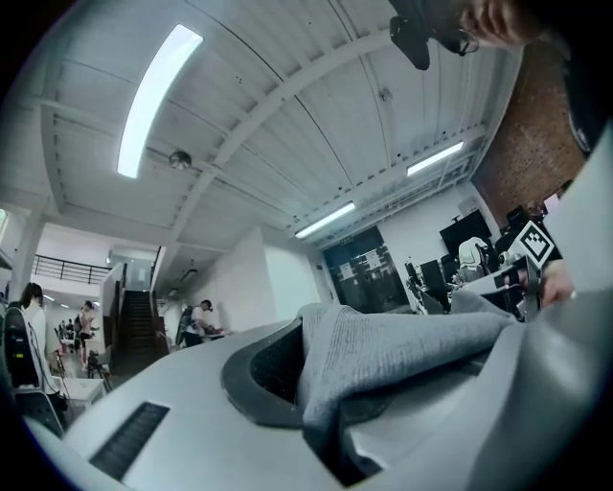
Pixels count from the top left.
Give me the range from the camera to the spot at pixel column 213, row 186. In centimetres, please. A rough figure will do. 166cm
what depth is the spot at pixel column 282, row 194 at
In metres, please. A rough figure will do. 2.23m
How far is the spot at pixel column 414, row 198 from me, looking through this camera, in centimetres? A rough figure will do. 312cm
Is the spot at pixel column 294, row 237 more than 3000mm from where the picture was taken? yep
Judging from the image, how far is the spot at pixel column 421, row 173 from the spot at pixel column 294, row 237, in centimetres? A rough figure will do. 337cm
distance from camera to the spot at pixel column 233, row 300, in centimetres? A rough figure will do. 282cm
